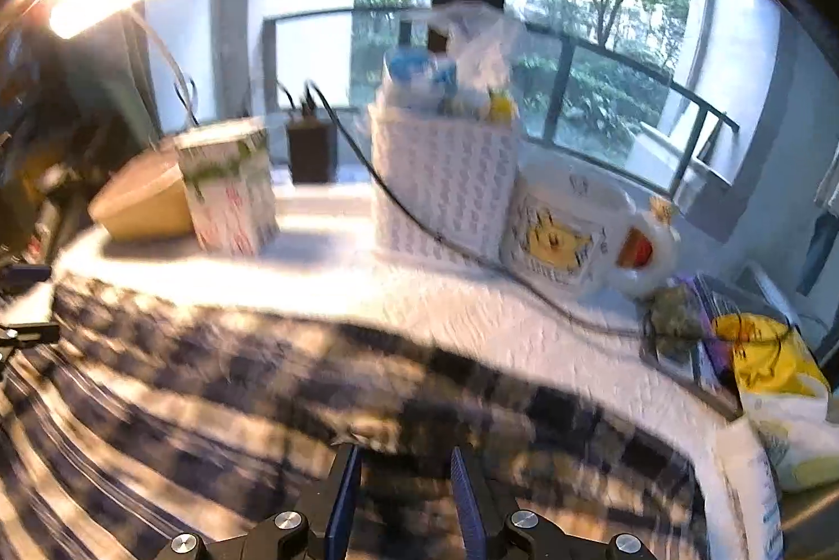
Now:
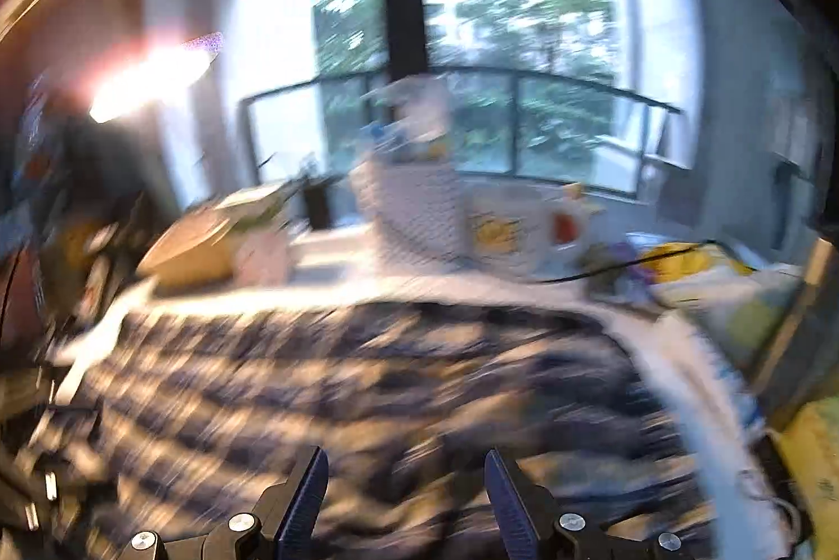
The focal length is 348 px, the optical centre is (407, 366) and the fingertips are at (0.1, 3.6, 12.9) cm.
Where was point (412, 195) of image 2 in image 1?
[446, 160]
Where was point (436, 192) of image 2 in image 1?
[480, 164]
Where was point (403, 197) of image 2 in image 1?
[433, 161]
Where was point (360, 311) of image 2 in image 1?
[341, 337]
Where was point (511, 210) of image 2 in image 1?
[576, 214]
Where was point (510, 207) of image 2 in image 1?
[575, 210]
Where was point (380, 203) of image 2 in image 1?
[399, 163]
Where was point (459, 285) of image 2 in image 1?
[487, 310]
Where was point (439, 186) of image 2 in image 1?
[485, 157]
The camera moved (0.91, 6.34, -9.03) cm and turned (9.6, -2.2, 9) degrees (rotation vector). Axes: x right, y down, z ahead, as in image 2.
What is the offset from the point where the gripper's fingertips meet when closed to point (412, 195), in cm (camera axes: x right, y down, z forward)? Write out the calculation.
Match in image 1: (446, 160)
Lens distortion: large, but it mostly cancels out here
Corrected for the turn = (446, 160) rotated by (-9.6, 2.2, -9) degrees = (430, 227)
Parallax in y = 227 − 195 = 32 px
Pixels from centre = 227 − 366 = -139 px
Depth = (focal length × move down − pixels from centre × move ahead) / parallax = (348 × 6.34 − (-139) × (-9.03)) / 32 = (2206.32 − 1255.17) / 32 = 951.15 / 32 = 29.7 cm
Right of the camera ≈ 0.5 cm
Down from the camera ≈ -16.0 cm
From the fingertips = (right, down, depth) − fingertips = (0.5, -16.0, 29.7) − (0.1, 3.6, 12.9) = (0.4, -19.6, 16.8) cm
Would the fingertips close on that exact spot? no
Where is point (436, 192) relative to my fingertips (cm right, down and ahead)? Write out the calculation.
Match in image 1: (480, 164)
Lens distortion: large, but it mostly cancels out here
Corrected for the turn = (480, 164) rotated by (-9.6, 2.2, -9) degrees = (462, 225)
Parallax in y = 225 − 192 = 33 px
Pixels from centre = 225 − 366 = -141 px
Depth = (focal length × move down − pixels from centre × move ahead) / parallax = (348 × 6.34 − (-141) × (-9.03)) / 33 = (2206.32 − 1273.23) / 33 = 933.09 / 33 = 28.3 cm
Right of the camera ≈ 2.6 cm
Down from the camera ≈ -15.6 cm
From the fingertips = (right, down, depth) − fingertips = (2.6, -15.6, 28.3) − (0.1, 3.6, 12.9) = (2.5, -19.2, 15.4) cm
Would the fingertips close on that exact spot? no
